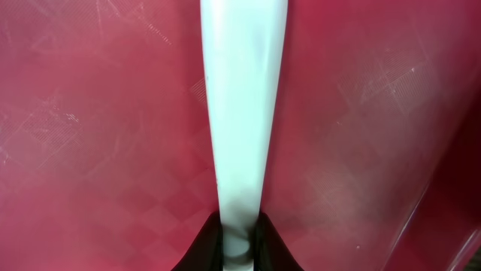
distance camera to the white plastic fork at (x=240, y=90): 2.8 in
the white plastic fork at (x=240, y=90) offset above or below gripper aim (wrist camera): up 2.1 in
